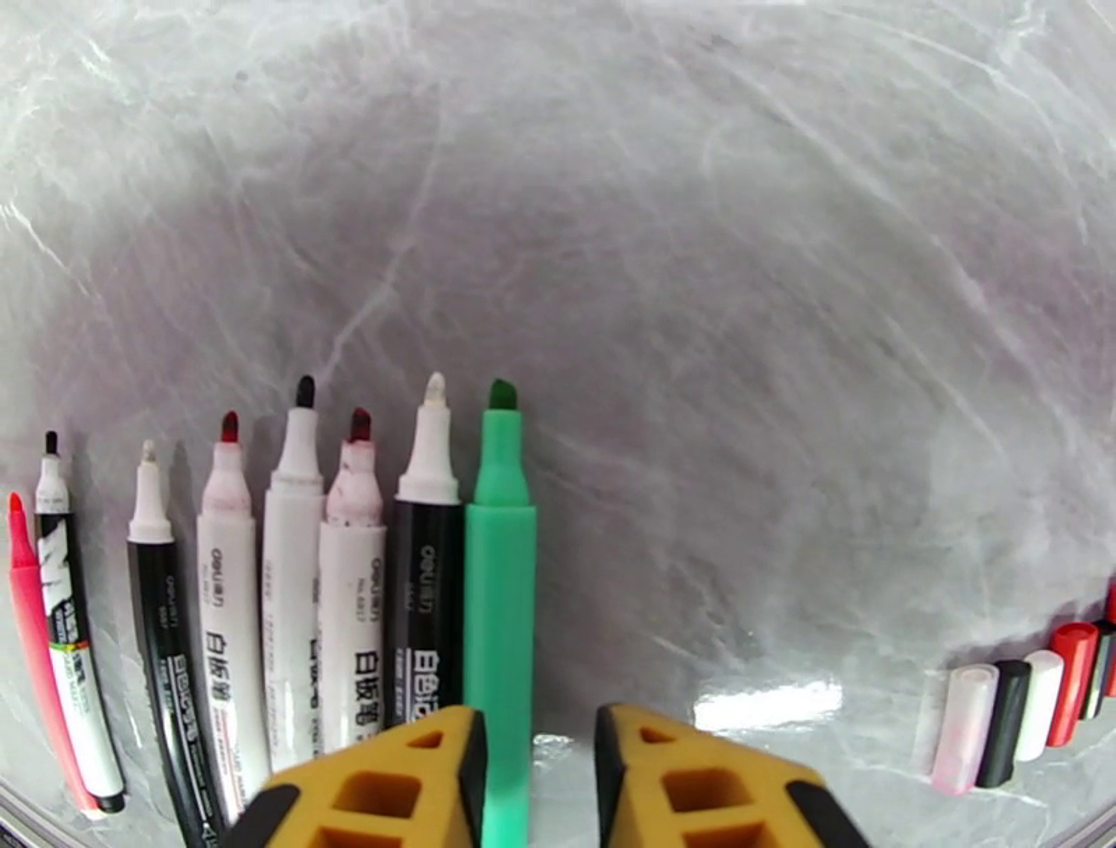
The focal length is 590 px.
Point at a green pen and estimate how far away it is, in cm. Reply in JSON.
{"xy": [501, 519], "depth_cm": 11.7}
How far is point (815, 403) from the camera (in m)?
0.125
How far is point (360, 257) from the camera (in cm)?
13.4
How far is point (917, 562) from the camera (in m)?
0.122
